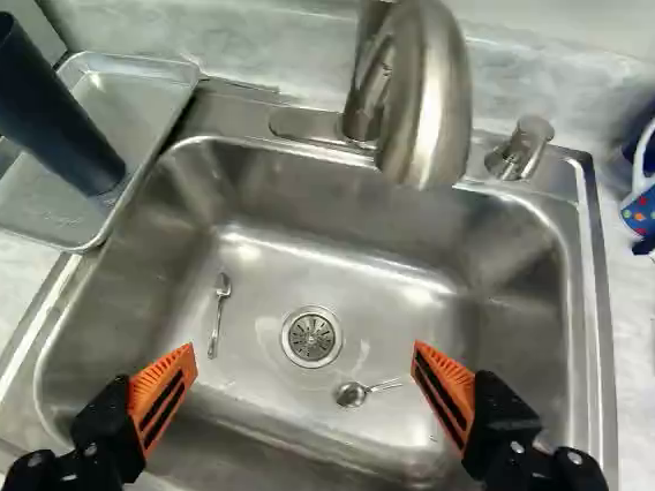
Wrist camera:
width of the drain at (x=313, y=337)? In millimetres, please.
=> 106
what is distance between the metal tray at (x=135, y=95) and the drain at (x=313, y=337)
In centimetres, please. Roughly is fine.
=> 49
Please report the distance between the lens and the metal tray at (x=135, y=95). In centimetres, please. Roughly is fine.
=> 43
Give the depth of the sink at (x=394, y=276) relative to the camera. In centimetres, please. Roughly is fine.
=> 52
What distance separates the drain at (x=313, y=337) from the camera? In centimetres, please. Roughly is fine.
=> 50
